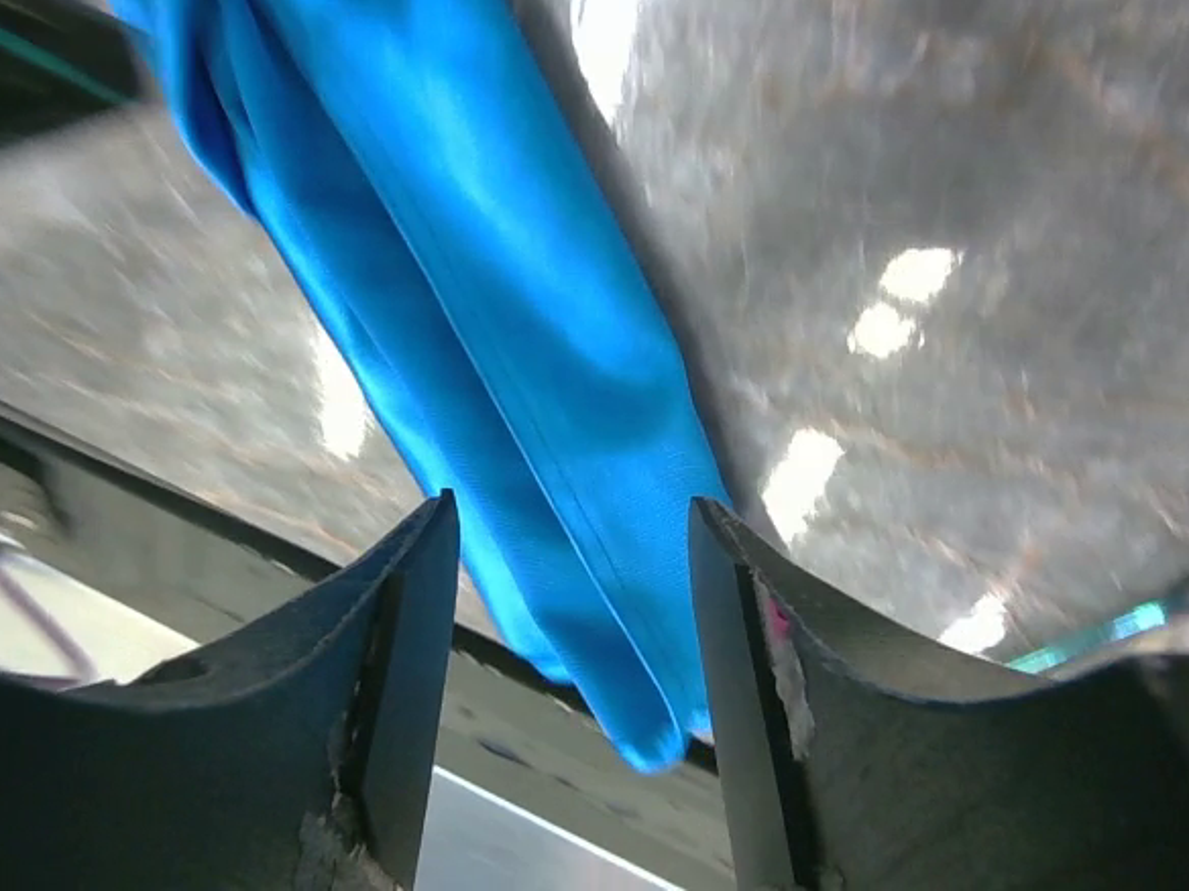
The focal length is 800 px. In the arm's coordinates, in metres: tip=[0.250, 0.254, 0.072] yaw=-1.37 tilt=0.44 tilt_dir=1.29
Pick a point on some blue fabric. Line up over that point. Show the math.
Blue fabric: pixel (349, 76)
Spot straight below the gripper: (647, 386)
Error right in the picture ≈ -0.067 m
Error up in the picture ≈ 0.061 m
Picture right, in the arm's axes = (cos(yaw), sin(yaw)) = (cos(-1.37), sin(-1.37)) = (0.199, -0.980)
Picture up, in the arm's axes = (-sin(yaw), cos(yaw)) = (0.980, 0.199)
Move = error right × picture right + error up × picture up = -0.067 × (0.199, -0.980) + 0.061 × (0.980, 0.199) = (0.046, 0.078) m
Goal = tip + move = (0.250, 0.254) + (0.046, 0.078) = (0.296, 0.332) m
Distance to move = √(0.046² + 0.078²) = 0.091 m
Lined up already (within 0.02 m)? 0.091 ≥ 0.02, so no
